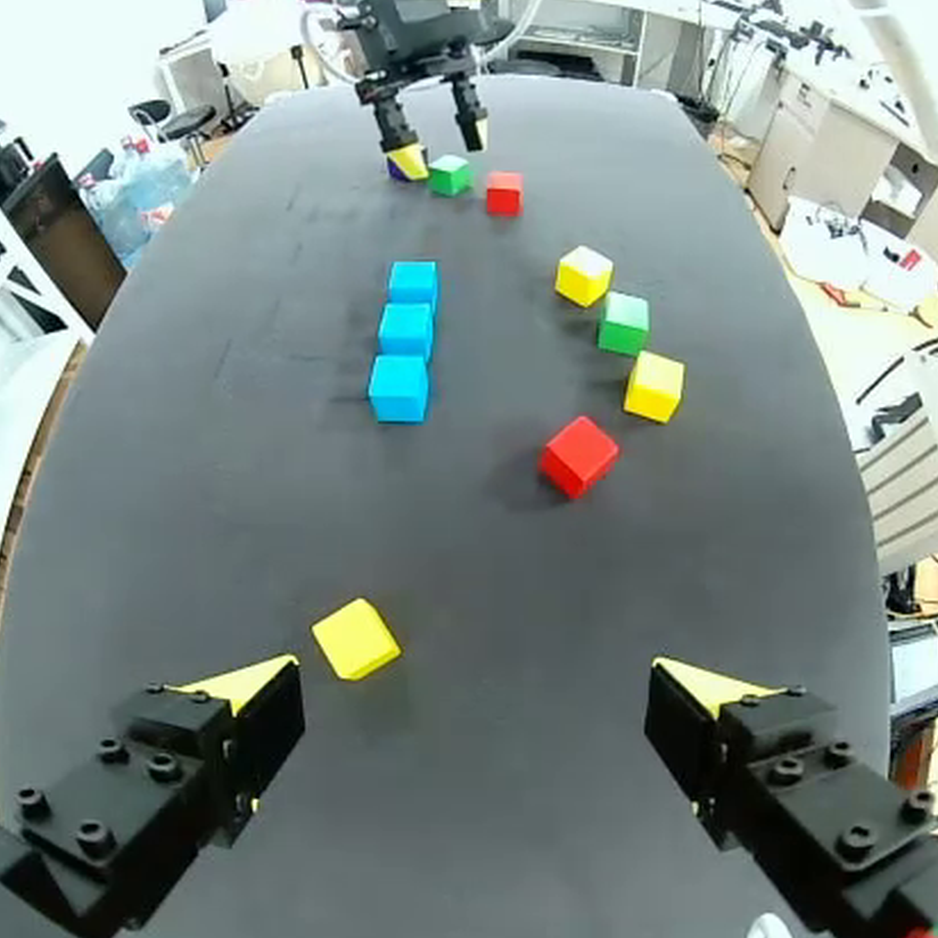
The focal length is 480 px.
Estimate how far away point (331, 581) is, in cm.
26.1
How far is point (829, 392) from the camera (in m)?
0.310
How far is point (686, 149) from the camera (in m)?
0.464
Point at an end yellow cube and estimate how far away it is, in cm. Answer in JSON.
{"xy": [583, 274], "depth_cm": 31.4}
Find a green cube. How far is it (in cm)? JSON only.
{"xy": [624, 315], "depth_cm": 29.8}
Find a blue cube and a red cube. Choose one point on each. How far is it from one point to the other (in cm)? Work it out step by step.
Blue cube: at (401, 376), depth: about 28.1 cm
Red cube: at (579, 456), depth: about 25.8 cm
Gap across the image: about 11.3 cm
Depth gap = 28.1 - 25.8 = 2.3 cm
Total distance = sqrt(gap across the image^2 + depth gap^2) = sqrt(11.3^2 + 2.3^2) = 11.5 cm
